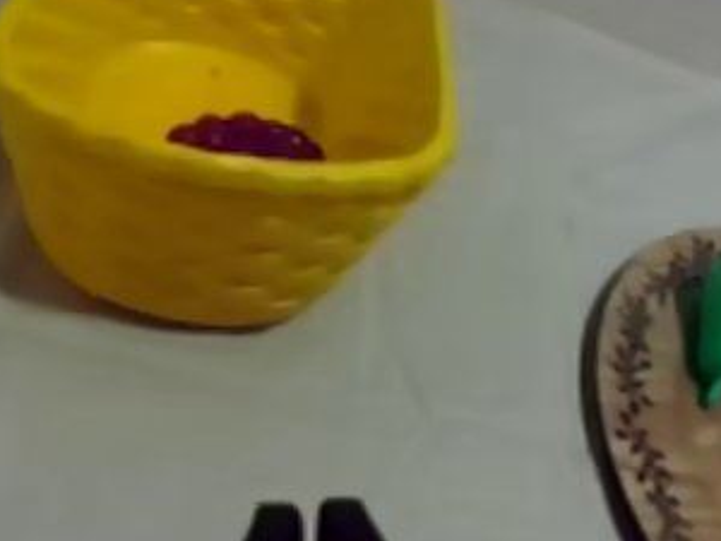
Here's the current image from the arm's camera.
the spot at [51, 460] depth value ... 33.7 cm
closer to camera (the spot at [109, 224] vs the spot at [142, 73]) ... the spot at [109, 224]
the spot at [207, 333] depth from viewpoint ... 40.1 cm
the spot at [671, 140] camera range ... 61.5 cm
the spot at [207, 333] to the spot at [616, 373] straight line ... 19.6 cm
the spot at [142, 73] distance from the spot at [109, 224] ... 18.6 cm
